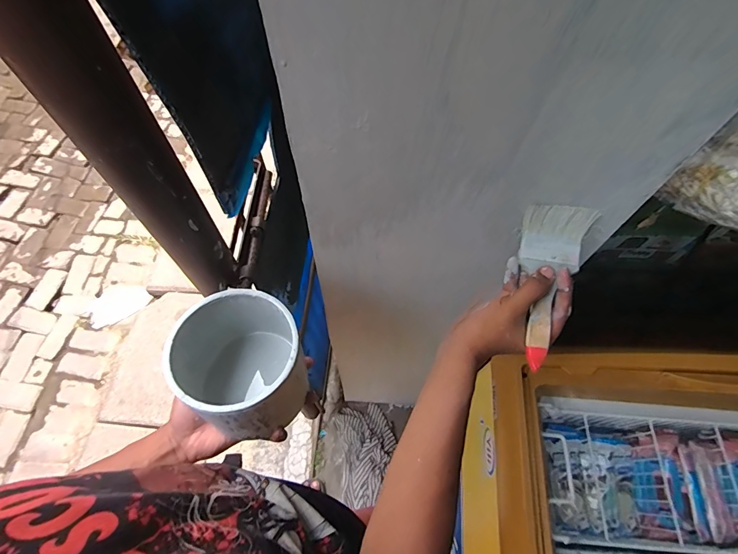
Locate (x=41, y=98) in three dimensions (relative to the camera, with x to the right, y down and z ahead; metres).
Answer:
(-0.198, -0.108, 0.242)

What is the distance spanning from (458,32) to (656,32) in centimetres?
12.2

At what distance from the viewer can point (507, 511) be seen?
58.4cm

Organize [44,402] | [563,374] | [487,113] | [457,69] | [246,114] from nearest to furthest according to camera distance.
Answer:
[457,69], [487,113], [246,114], [563,374], [44,402]

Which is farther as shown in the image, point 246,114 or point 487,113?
point 246,114

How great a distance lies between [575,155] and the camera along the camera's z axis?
13.58 inches

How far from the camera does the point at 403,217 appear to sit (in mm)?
447

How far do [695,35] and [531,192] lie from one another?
0.532 feet

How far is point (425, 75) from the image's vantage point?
0.29 m

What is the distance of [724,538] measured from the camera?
0.67 metres

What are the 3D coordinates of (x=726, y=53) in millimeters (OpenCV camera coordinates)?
(227, -141, 254)

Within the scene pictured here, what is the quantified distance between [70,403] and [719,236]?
7.353ft

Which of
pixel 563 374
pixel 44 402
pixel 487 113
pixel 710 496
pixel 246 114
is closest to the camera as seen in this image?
pixel 487 113

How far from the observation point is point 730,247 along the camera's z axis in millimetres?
788

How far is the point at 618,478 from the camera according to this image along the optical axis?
74.3 cm

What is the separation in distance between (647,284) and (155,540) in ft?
3.37

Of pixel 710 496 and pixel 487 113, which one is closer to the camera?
pixel 487 113

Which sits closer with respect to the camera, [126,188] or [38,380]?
[126,188]

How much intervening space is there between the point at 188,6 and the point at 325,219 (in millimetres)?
223

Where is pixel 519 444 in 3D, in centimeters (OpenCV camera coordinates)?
(22.7, 25.3, 60.4)

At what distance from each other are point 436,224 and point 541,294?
5.25 inches

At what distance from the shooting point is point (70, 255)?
2.01 metres

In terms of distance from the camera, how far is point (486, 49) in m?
0.27
